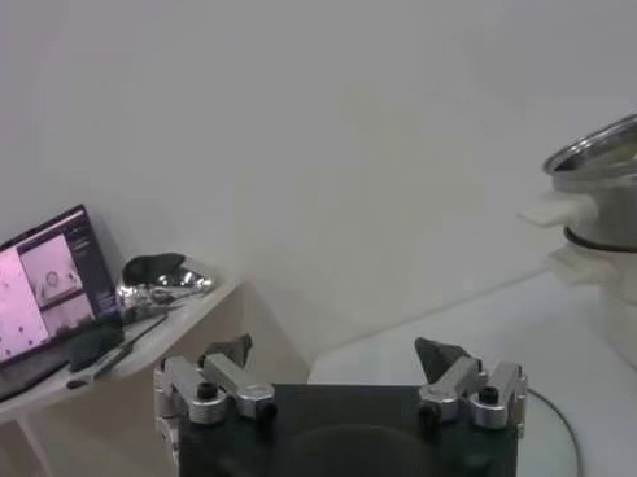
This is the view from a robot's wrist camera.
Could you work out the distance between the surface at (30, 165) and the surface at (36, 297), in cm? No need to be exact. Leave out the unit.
28
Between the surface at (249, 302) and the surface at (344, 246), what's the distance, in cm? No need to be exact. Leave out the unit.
22
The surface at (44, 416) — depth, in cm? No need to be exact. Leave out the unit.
100
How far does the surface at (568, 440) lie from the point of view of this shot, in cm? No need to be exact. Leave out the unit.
38
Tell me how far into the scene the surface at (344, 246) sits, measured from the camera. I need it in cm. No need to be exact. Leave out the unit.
79
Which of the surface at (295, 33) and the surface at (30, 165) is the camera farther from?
surface at (30, 165)
